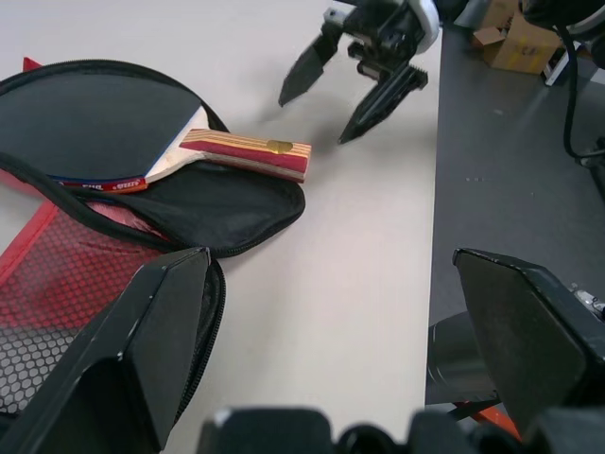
Q1. Counting objects from the left edge of the photo, would the table tennis paddle be counted before the wooden paddle handle?
A1. yes

Q2. Counting sideways only, which of the wooden paddle handle or the table tennis paddle sits farther from the right side of the frame?
A2. the table tennis paddle

